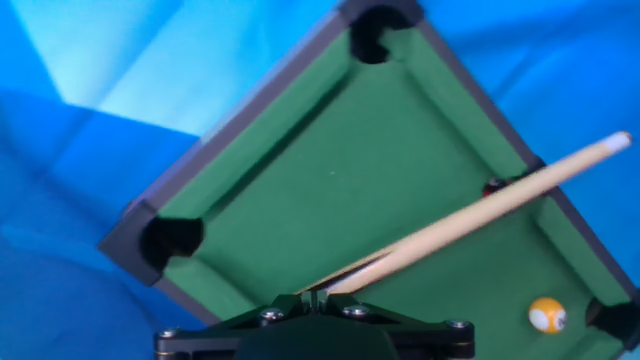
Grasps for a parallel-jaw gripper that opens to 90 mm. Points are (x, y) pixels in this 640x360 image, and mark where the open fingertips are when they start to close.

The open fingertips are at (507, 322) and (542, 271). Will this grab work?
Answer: No

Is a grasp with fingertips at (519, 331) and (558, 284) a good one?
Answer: Yes

